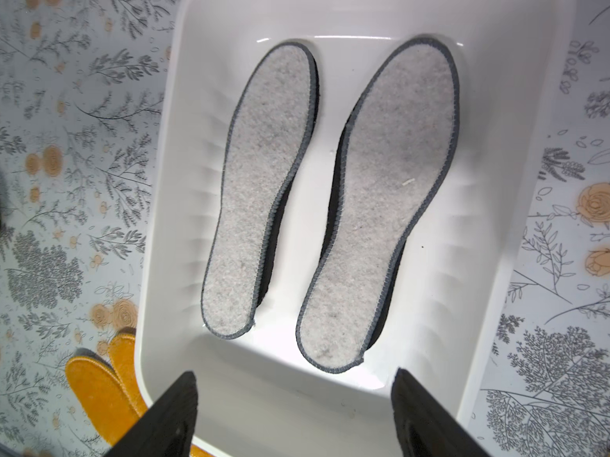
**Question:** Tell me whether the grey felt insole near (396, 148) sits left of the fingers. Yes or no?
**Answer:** no

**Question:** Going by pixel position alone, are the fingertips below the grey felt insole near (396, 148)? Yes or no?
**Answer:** Yes.

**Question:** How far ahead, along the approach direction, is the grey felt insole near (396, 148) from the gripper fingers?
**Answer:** About 152 mm along the axis.

